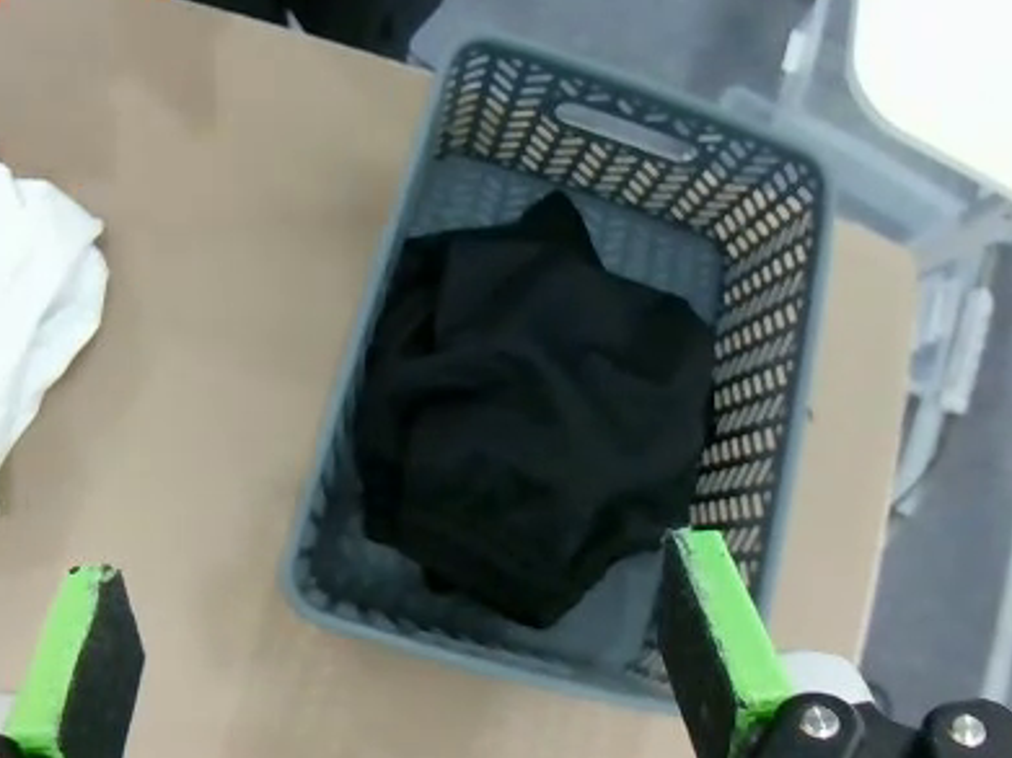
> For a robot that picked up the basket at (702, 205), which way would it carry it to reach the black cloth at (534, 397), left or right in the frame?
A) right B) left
B
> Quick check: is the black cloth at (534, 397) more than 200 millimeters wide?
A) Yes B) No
B
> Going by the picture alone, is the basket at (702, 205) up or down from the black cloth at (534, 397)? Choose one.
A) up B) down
A
